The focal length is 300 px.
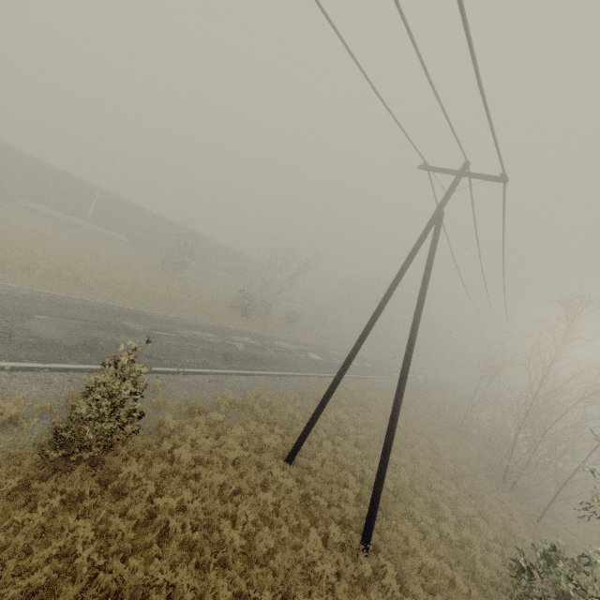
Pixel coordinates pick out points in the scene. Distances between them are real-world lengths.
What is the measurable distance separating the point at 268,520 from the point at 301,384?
11.6m

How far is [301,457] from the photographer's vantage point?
11852mm

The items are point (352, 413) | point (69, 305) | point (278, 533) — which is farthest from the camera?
point (352, 413)

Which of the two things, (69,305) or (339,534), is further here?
(69,305)

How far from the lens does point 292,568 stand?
7.05 m

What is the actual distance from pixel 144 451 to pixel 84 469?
76.2 inches

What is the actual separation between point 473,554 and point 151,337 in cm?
1663

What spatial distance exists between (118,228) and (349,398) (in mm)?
31394

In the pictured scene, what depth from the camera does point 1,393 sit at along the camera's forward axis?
8391mm

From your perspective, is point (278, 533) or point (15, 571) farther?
point (278, 533)

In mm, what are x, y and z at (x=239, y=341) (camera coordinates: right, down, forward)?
(-4415, 3046, 21906)

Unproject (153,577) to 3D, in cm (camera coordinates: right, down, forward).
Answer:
(-293, 554, 600)

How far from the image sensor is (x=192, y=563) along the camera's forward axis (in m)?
6.47

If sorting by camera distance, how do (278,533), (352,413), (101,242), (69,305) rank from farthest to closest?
(101,242) → (352,413) → (69,305) → (278,533)

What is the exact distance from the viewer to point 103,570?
5762 millimetres

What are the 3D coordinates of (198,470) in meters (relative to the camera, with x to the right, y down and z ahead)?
(-3.06, 5.13, 9.04)

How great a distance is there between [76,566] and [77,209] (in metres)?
34.7

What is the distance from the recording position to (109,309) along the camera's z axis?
54.5ft

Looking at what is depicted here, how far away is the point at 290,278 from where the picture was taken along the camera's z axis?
32.7 m

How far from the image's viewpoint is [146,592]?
216 inches

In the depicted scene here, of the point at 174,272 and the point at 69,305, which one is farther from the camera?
the point at 174,272

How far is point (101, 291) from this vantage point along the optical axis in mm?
19500
